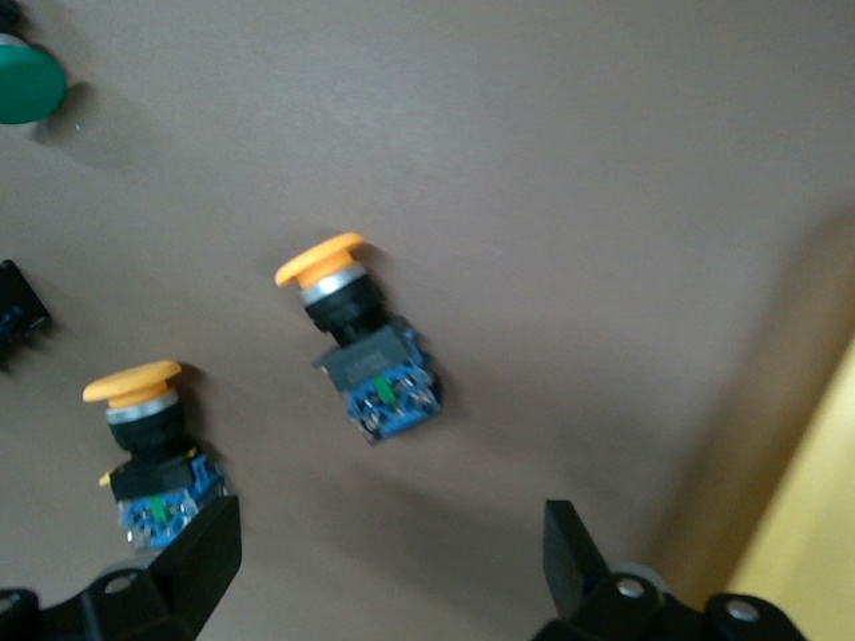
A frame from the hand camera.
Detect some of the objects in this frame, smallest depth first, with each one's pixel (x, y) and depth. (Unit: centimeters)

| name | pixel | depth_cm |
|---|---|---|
| yellow push button switch | [333, 255] | 20.1 |
| black plastic part | [356, 311] | 20.3 |
| black plastic part | [348, 367] | 20.6 |
| yellow push button switch | [139, 385] | 21.2 |
| green push button switch | [32, 83] | 21.3 |
| black plastic part | [131, 480] | 22.0 |
| black plastic part | [162, 436] | 22.1 |
| black plastic part | [22, 313] | 23.3 |

